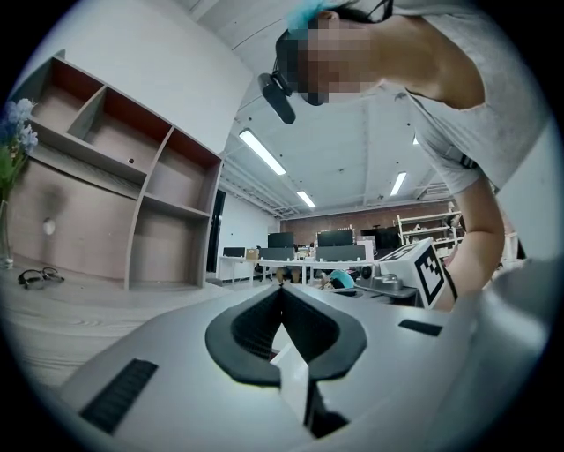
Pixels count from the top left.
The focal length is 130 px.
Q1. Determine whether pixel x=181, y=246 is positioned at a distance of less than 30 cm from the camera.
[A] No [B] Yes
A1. [A]

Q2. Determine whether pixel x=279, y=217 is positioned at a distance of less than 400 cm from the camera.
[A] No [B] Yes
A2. [A]

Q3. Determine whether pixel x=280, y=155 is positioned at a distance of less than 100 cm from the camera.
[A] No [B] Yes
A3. [A]

